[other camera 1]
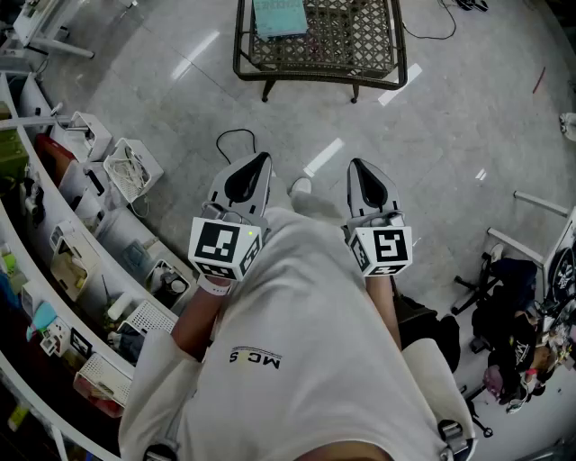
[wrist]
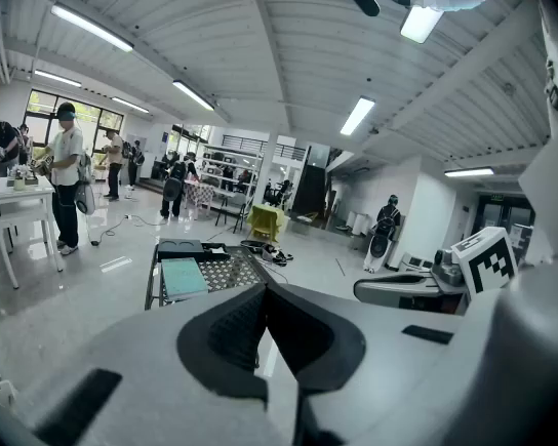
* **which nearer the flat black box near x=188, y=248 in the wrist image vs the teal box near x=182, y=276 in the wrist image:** The teal box.
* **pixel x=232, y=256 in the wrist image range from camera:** 0.97 m.
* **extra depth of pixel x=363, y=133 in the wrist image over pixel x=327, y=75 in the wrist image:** 1.50 m.
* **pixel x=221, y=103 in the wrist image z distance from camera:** 3.02 m.
